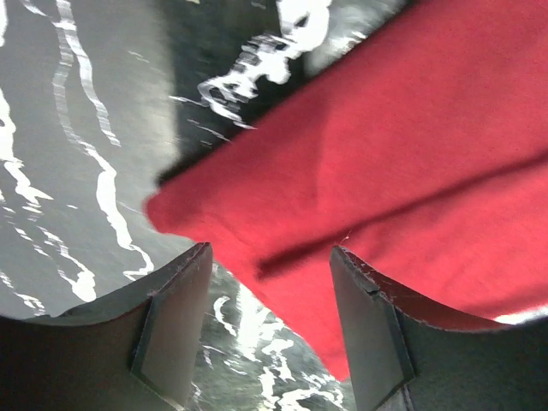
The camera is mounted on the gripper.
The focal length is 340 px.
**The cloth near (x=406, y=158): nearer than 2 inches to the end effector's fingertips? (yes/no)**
no

